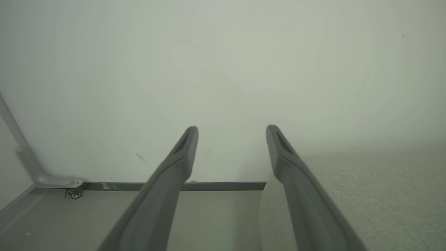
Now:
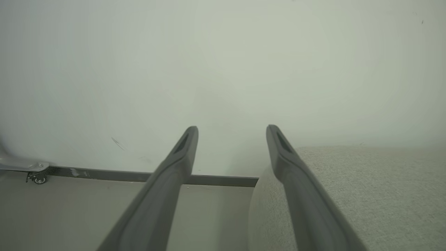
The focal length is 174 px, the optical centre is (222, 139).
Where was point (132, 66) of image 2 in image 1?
[152, 95]
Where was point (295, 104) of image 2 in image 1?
[293, 116]
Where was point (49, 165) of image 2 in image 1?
[83, 181]
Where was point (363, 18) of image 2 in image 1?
[347, 40]
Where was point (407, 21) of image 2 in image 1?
[387, 39]
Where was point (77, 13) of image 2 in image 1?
[105, 56]
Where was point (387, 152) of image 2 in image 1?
[367, 158]
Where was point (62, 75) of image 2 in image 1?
[94, 106]
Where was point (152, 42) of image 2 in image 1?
[168, 75]
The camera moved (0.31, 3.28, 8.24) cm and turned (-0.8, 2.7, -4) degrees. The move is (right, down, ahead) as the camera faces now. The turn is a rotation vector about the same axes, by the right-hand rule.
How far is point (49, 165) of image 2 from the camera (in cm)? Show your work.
Same point in image 1: (83, 181)
Lens distortion: too large to triangulate
Estimated depth: about 63.3 cm
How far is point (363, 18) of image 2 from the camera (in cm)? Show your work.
Same point in image 1: (347, 40)
Lens distortion: too large to triangulate
Estimated depth: about 38.6 cm
